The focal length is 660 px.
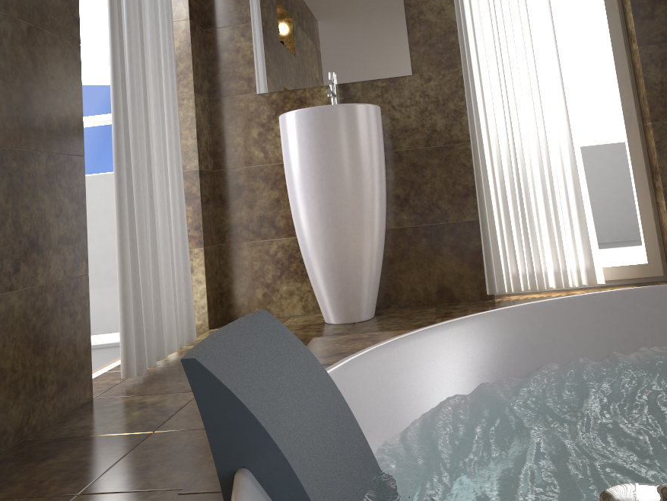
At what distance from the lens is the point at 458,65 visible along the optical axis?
3011mm

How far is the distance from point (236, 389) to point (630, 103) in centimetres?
279

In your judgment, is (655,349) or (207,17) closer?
(655,349)

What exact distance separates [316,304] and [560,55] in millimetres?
1625

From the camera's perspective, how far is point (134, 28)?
2302 millimetres

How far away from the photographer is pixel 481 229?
3016 mm

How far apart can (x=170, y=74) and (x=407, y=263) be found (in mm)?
1363

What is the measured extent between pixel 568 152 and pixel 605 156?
275 centimetres

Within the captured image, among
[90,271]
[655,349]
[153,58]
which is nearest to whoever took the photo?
[655,349]

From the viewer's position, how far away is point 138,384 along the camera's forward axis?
87.2 inches

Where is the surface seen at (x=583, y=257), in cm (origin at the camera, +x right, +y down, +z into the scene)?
(110, 3, 295)

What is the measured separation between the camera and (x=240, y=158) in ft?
10.5

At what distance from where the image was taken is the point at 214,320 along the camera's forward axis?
3157 mm

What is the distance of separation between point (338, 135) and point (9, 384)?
148cm

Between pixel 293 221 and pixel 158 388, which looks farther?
pixel 293 221

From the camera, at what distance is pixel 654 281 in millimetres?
3081

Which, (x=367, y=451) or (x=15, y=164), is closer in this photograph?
(x=367, y=451)

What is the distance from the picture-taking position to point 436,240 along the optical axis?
310 centimetres

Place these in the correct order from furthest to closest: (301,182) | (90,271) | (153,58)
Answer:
(90,271) → (301,182) → (153,58)

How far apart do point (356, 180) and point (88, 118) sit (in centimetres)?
130

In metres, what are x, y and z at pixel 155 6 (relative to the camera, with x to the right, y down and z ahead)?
(-0.72, -0.96, 2.50)

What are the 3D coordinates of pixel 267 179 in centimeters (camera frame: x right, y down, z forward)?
(-32, -34, 320)

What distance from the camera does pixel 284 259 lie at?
3.21 metres
